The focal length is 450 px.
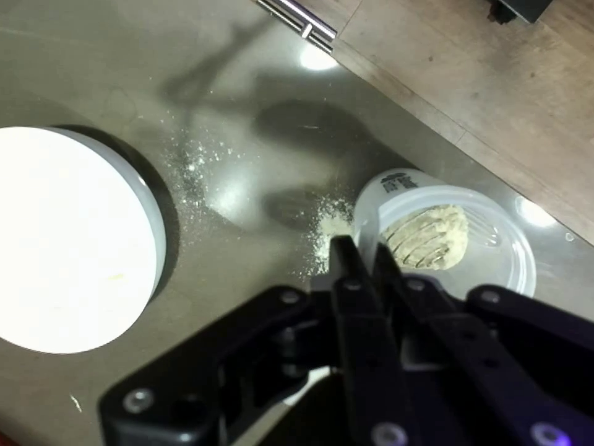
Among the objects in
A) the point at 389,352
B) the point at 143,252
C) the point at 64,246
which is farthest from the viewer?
the point at 64,246

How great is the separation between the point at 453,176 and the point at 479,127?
0.972 metres

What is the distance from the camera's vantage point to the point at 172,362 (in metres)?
0.094

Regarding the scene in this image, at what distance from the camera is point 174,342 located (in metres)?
0.403

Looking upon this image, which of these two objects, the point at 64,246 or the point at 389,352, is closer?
the point at 389,352

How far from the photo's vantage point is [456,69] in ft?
3.863

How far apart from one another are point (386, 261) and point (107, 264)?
251 mm

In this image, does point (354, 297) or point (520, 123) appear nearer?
point (354, 297)

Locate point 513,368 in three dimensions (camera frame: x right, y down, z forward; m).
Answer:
(0.041, 0.028, 0.088)

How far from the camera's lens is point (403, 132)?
1.113ft

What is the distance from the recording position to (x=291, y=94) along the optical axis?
13.16 inches

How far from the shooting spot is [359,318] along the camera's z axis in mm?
104

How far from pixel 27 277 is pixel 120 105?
0.480 ft

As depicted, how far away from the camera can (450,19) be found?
1.140 metres

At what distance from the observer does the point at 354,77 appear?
330 millimetres

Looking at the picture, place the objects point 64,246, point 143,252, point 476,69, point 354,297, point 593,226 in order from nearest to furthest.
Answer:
point 354,297 < point 143,252 < point 64,246 < point 476,69 < point 593,226

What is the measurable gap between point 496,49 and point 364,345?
1.255 meters

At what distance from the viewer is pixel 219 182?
1.169 ft

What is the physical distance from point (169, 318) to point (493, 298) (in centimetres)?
32.6

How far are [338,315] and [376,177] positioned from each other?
0.243 metres

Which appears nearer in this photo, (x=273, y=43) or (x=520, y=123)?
(x=273, y=43)

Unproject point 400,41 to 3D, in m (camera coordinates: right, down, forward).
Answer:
(0.260, -0.460, 1.164)

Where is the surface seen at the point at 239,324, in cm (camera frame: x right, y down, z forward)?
(-1.4, 2.4, 10.8)
